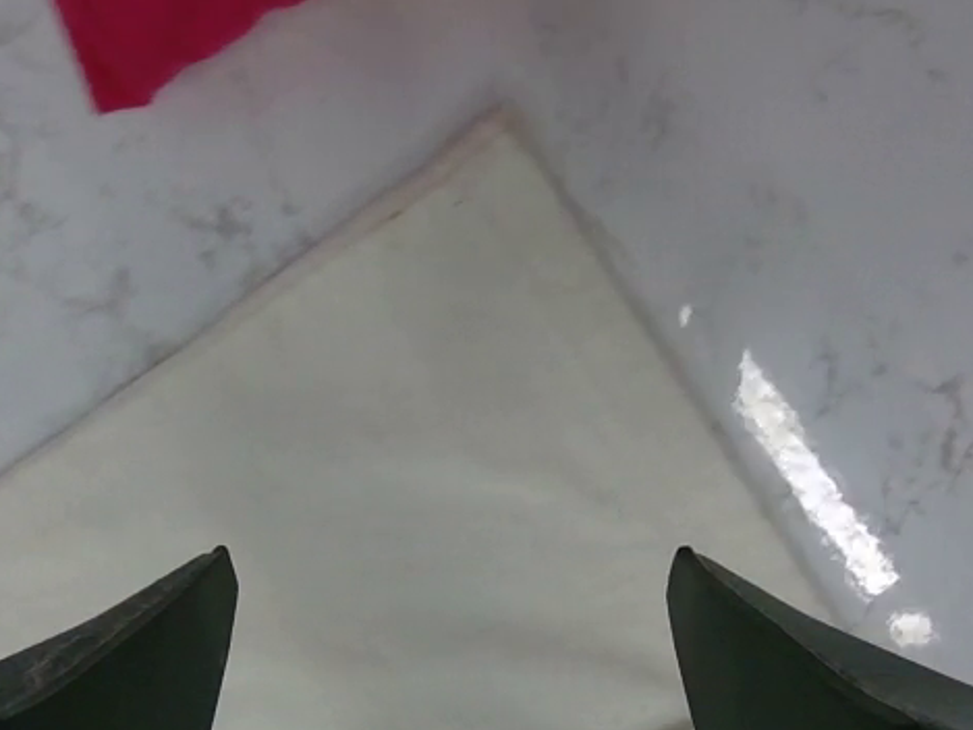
Query: you're the gripper. is the cloth at pixel (x=146, y=19) less than 24 centimeters from your fingertips?
Result: yes
